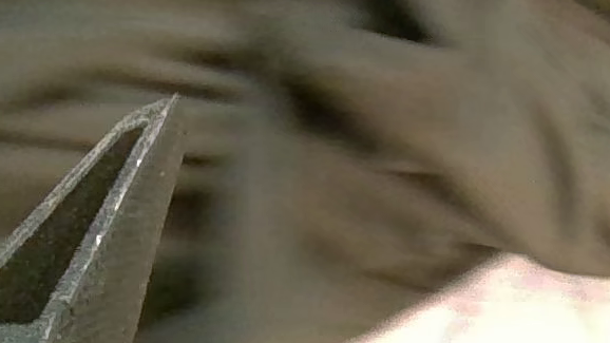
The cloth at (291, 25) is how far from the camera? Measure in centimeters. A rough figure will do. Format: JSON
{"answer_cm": 25}
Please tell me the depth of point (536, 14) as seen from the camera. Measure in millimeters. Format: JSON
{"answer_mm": 279}
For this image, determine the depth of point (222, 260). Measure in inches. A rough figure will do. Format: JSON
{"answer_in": 10}
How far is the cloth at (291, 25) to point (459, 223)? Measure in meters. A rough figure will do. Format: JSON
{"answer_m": 0.10}
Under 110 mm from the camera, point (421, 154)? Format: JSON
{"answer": false}
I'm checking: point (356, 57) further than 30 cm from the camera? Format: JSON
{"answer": false}
